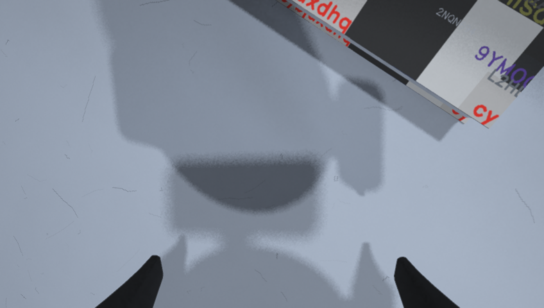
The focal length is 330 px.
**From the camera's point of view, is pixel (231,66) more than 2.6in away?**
yes

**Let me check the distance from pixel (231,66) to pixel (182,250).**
9.3cm

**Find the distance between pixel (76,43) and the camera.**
16.6cm

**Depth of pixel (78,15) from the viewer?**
16.3cm

